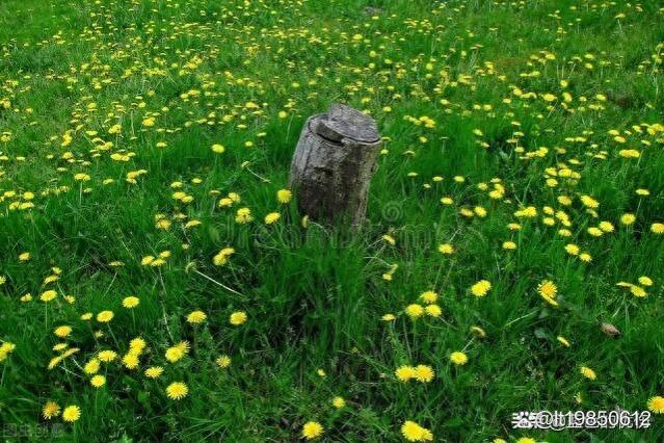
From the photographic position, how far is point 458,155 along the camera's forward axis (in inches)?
147

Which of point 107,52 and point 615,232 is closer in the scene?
point 615,232

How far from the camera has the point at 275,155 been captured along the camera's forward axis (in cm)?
385

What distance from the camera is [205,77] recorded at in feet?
18.5

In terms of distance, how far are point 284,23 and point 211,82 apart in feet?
9.11

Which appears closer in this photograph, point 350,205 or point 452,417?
point 452,417

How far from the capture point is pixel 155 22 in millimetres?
7824

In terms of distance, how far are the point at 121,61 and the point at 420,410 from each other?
584cm

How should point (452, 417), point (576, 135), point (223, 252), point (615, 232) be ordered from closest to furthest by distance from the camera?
point (452, 417)
point (223, 252)
point (615, 232)
point (576, 135)

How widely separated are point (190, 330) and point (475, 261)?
151cm

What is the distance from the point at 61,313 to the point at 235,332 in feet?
2.73

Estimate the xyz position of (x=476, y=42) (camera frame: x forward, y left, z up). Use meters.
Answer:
(6.42, -1.73, 2.15)

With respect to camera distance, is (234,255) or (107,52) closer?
(234,255)

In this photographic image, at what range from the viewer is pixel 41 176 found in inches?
160

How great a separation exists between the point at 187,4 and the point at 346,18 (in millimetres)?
2582

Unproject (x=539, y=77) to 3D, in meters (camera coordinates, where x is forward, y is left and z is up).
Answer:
(5.40, -2.10, 1.45)

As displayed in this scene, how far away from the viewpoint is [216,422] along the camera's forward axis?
2.10 metres

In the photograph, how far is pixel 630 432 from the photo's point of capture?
80.7 inches

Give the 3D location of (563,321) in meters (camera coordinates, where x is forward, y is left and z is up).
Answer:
(2.51, -1.09, -0.47)

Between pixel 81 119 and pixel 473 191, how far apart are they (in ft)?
12.3

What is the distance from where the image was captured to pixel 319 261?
8.39ft

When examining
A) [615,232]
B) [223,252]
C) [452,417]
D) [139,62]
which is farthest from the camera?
[139,62]

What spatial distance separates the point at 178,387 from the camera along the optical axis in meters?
2.17
